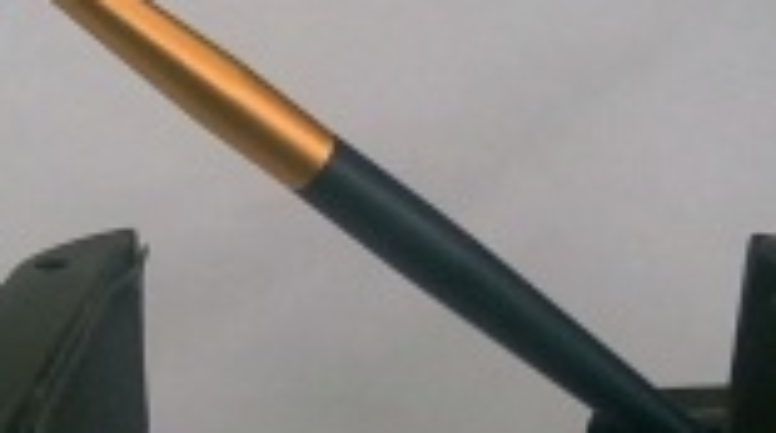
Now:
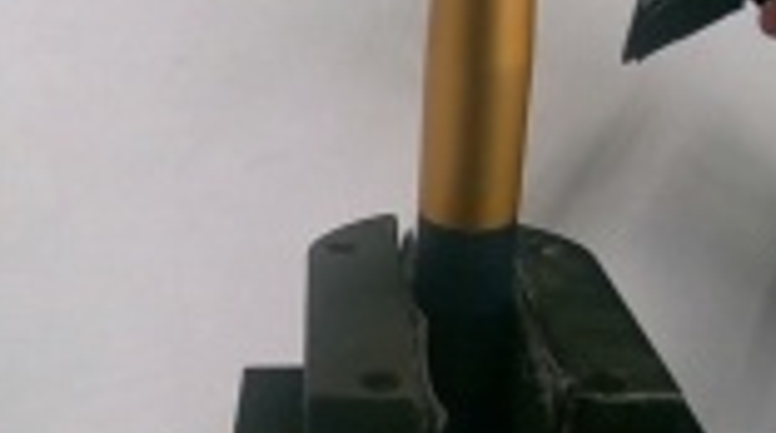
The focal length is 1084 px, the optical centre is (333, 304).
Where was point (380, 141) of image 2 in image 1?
hidden
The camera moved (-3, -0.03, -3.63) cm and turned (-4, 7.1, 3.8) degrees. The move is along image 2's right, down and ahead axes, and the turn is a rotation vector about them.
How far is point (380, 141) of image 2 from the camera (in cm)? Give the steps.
Same point in image 1: hidden, so can't triangulate
Estimated depth ≈ 30.0 cm
